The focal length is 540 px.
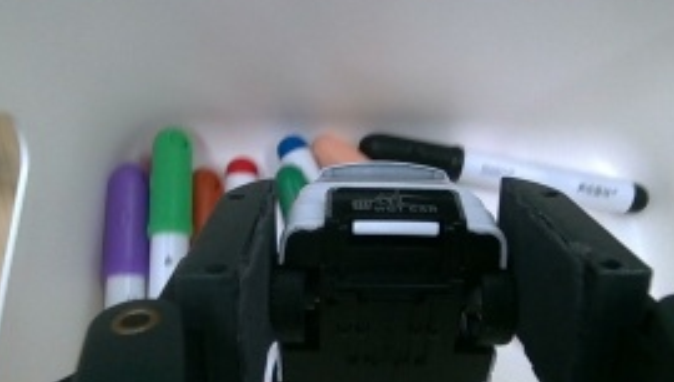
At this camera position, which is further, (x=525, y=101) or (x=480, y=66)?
(x=525, y=101)

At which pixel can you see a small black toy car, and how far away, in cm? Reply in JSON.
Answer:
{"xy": [383, 308], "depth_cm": 9.0}

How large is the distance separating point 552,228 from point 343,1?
11.9 cm

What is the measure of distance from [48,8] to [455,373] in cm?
14.1

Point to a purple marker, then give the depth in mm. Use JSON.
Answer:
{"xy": [126, 223], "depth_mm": 206}

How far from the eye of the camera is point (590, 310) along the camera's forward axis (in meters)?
0.071

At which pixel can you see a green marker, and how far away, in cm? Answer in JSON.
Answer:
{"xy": [170, 181], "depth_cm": 21.5}

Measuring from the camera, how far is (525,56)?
8.02 inches

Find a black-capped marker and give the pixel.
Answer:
[500, 168]

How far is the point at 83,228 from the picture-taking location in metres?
0.194

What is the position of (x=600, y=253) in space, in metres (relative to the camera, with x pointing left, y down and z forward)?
(-0.036, 0.009, 0.074)

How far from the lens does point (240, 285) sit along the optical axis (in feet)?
0.236

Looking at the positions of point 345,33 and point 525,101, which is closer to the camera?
point 345,33

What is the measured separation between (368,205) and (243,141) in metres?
0.163

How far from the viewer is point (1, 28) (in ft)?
0.449

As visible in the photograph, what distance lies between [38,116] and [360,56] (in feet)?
0.361

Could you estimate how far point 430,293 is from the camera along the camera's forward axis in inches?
3.54

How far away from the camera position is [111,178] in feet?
0.704

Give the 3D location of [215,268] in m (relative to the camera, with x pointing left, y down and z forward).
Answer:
(0.016, 0.010, 0.074)

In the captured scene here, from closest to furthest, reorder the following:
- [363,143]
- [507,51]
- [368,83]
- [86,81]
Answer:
[86,81]
[507,51]
[368,83]
[363,143]

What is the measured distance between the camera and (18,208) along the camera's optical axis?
0.153 m
